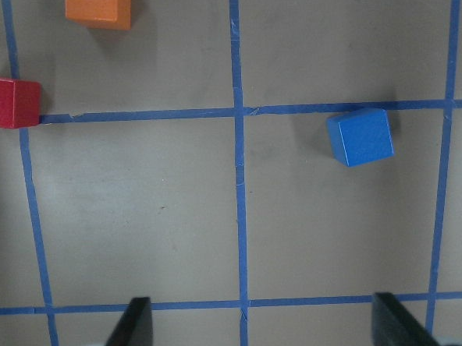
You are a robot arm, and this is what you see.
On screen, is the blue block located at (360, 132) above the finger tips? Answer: yes
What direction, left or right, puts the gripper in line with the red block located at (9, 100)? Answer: left
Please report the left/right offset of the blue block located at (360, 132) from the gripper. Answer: 11.6 centimeters to the right
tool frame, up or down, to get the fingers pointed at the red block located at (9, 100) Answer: up
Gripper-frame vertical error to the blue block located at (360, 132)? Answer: 7.4 centimeters up
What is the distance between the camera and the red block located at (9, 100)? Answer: 35.8 centimeters
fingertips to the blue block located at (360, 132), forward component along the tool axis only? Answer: 21.5 centimeters
